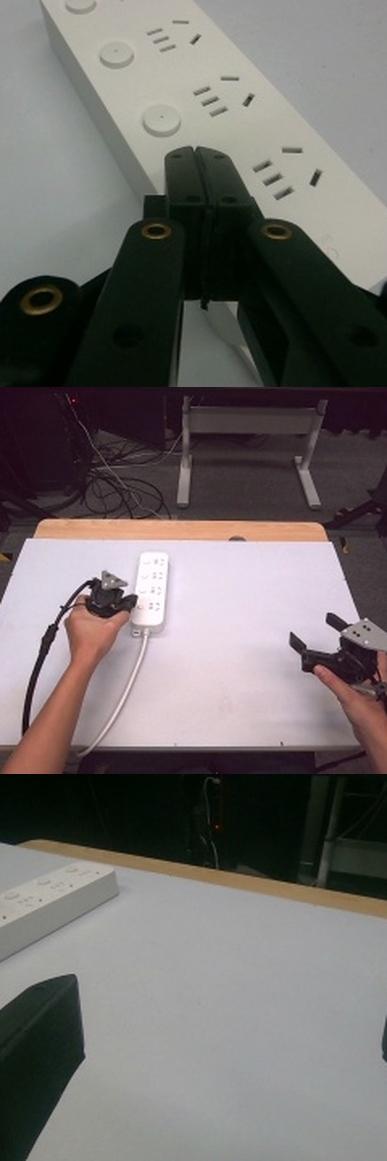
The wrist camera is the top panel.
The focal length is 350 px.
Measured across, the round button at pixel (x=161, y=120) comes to 1.4 centimeters.
